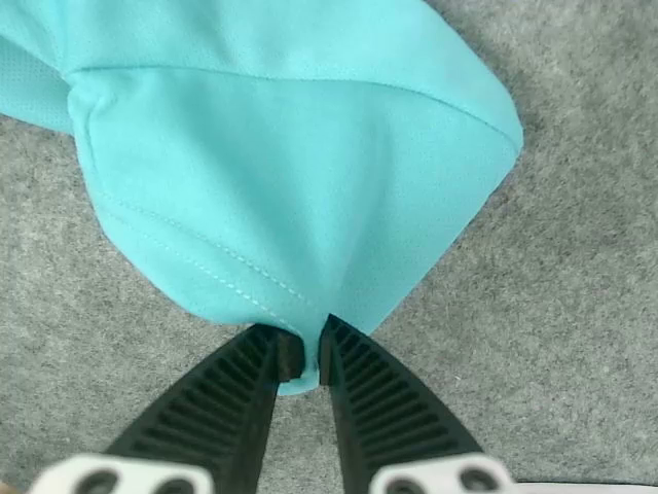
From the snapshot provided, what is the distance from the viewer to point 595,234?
226 mm

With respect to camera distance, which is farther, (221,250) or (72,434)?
(72,434)

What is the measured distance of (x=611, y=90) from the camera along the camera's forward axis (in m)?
0.202

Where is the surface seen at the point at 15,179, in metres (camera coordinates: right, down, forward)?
(-0.136, -0.029, 0.195)

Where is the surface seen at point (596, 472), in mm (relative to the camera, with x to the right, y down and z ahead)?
(156, 136, 281)

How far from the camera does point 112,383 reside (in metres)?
0.233

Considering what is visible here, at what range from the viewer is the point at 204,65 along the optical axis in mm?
160

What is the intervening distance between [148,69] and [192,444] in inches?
4.85

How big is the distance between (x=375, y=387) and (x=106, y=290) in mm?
164

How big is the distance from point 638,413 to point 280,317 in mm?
247

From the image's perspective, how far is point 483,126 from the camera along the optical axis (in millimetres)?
177

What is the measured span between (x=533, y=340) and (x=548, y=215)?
68 mm

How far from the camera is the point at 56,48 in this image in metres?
0.153

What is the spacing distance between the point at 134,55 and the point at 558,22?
0.165 m

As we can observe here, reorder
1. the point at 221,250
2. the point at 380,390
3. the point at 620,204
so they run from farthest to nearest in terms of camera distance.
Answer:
the point at 620,204, the point at 221,250, the point at 380,390

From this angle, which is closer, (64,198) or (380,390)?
(380,390)

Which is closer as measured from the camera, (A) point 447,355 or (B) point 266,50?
(B) point 266,50

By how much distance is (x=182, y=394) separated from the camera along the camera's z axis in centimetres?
9.4

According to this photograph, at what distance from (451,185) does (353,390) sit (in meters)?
0.104

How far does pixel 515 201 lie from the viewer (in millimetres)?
217

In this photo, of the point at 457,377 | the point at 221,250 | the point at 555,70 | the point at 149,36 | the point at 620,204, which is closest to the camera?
the point at 221,250

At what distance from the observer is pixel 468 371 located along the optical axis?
0.248 meters

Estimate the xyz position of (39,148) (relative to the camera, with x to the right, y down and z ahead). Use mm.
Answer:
(-124, -41, 192)
